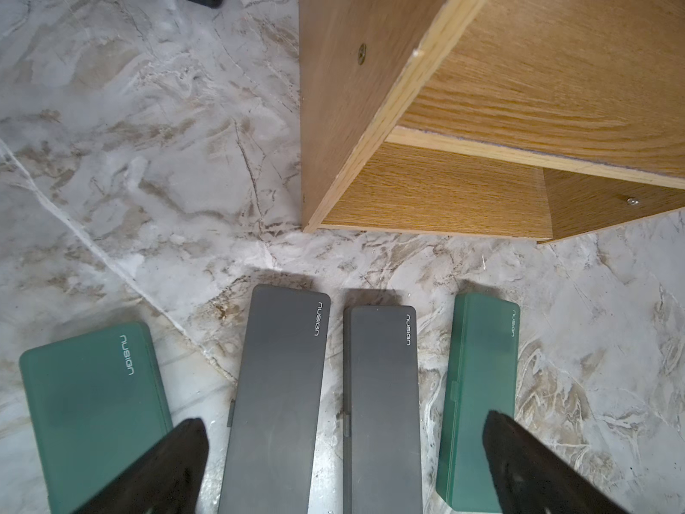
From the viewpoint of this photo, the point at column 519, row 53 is 16.1 cm away.
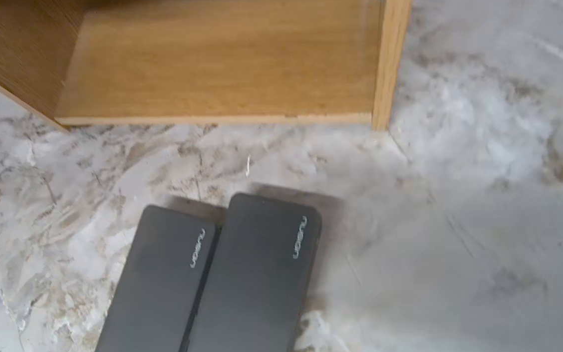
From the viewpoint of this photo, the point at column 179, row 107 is 29.4 cm away.
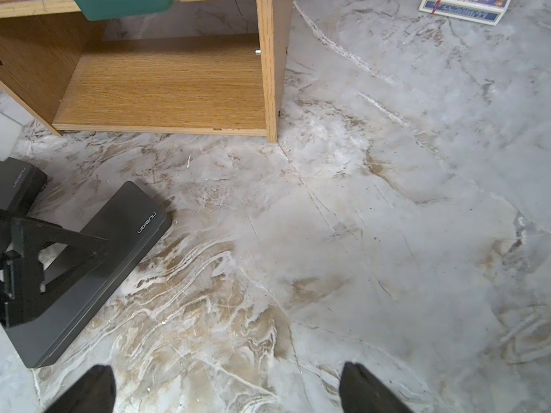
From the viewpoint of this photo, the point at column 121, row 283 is 26.8 cm away.
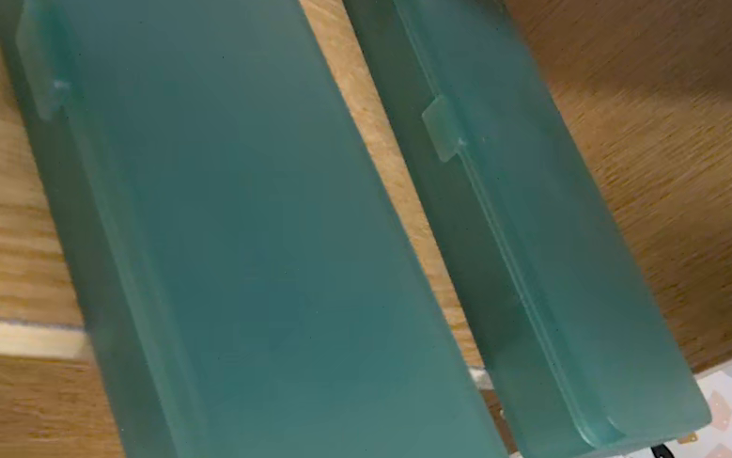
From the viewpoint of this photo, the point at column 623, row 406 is 17.5 cm away.
